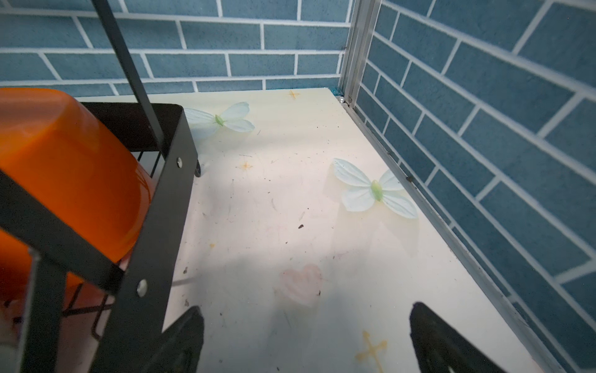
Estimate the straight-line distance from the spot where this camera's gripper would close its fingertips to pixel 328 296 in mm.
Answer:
85

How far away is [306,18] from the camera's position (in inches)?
13.99

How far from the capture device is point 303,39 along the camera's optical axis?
377mm

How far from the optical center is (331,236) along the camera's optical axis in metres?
0.208

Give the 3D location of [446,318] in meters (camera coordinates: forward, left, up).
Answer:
(0.170, -0.116, -0.093)

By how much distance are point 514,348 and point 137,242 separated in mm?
269

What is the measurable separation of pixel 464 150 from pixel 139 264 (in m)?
0.322

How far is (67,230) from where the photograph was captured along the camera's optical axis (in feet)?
0.251

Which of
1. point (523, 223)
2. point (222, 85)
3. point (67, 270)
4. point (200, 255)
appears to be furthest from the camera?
point (222, 85)

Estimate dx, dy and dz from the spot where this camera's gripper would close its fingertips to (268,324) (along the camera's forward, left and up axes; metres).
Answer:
(0.061, 0.025, -0.039)

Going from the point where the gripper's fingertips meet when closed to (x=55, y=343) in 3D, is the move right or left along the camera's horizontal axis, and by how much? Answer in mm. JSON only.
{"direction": "left", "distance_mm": 80}

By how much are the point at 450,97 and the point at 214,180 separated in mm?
296

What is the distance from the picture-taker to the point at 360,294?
175 mm

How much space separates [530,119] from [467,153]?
63 millimetres

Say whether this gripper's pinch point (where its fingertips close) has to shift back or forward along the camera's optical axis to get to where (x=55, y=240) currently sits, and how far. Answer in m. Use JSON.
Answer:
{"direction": "back", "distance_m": 0.023}

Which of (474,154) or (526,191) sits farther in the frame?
(474,154)

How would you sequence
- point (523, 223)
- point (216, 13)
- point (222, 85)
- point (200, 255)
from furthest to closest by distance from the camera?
point (222, 85) > point (216, 13) > point (523, 223) > point (200, 255)

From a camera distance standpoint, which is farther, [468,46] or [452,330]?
[468,46]

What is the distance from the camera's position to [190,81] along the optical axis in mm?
374

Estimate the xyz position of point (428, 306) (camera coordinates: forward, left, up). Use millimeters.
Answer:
(169, -100, -84)

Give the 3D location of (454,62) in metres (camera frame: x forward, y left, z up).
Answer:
(0.245, -0.176, 0.145)

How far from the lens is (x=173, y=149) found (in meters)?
0.165

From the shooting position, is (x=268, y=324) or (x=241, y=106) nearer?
(x=268, y=324)

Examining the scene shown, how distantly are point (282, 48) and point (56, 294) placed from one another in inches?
16.38

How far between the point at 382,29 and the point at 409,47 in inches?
3.04

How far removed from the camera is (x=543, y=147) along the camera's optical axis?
0.183 metres

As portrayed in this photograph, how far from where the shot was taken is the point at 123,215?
14.8 centimetres
